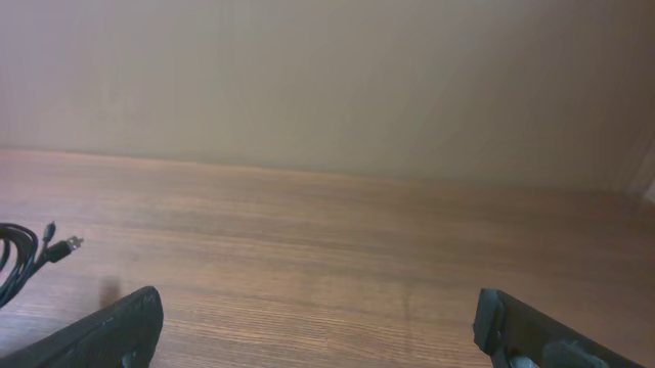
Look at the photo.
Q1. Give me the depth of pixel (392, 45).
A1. It's about 0.548 meters away.

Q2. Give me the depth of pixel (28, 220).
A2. It's about 0.451 meters away.

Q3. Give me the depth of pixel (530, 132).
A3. It's about 0.587 meters away.

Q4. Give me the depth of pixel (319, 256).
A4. It's about 0.412 meters away.

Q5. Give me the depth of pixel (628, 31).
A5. It's about 0.507 meters away.

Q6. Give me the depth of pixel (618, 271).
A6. It's about 0.411 meters away.

